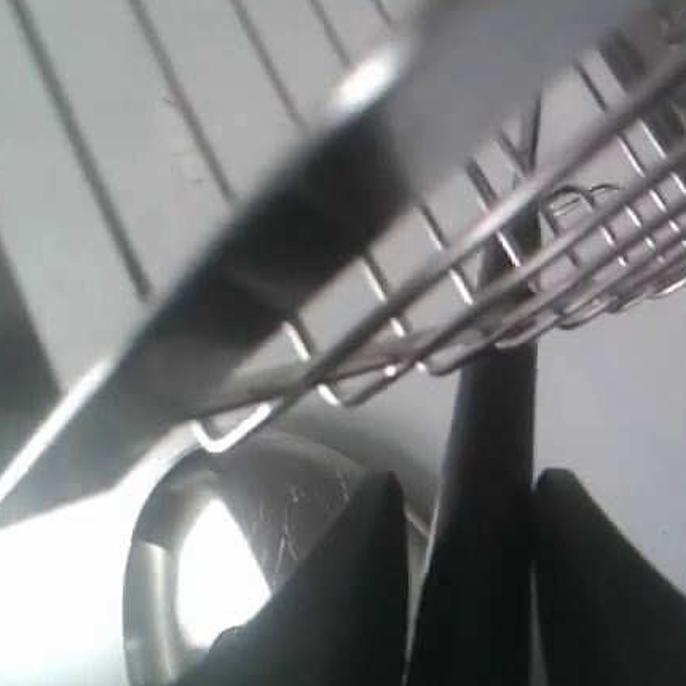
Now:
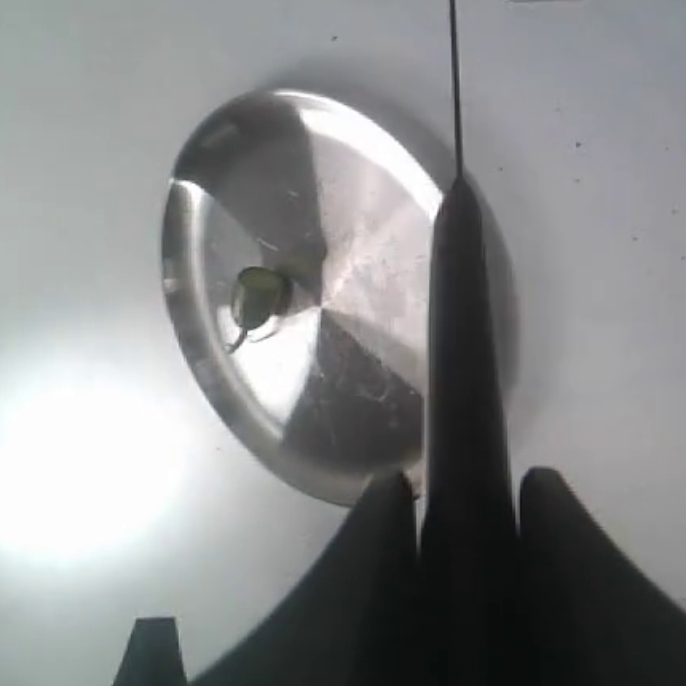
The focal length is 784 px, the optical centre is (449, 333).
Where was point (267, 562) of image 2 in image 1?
out of view
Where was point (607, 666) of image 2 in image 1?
on the gripper
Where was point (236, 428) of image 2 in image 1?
out of view
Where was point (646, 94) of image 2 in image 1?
out of view
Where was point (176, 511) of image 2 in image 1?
out of view
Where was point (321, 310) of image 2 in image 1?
out of view
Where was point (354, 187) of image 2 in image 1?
hidden
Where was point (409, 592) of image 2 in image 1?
on the gripper
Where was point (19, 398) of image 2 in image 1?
out of view
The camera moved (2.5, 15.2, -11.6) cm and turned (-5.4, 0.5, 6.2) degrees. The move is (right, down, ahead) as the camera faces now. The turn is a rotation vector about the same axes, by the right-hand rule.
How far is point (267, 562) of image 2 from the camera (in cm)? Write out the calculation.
Same point in image 1: out of view, so can't triangulate
Depth by eye ≈ 59.6 cm
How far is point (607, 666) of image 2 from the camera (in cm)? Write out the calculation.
Same point in image 1: it moves with the camera, so can't triangulate
Depth by eye ≈ 6.8 cm
